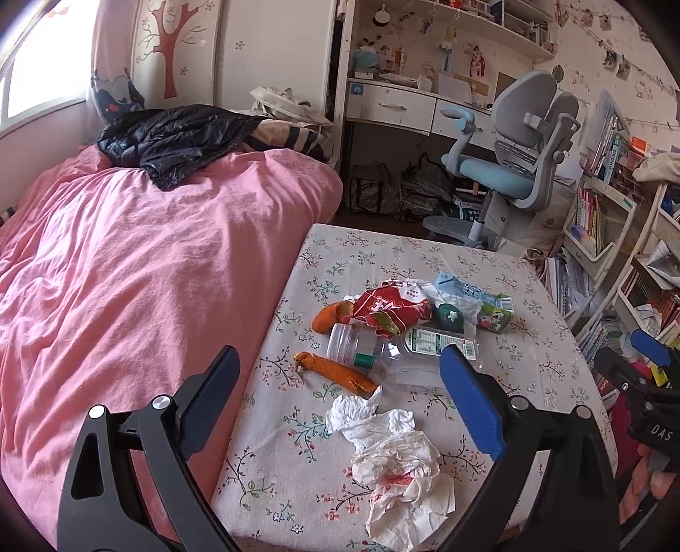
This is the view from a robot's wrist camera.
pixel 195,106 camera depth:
74.1cm
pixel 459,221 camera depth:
122.7cm
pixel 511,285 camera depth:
42.4cm
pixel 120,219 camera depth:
32.1cm
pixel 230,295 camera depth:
28.8cm
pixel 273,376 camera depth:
24.8cm
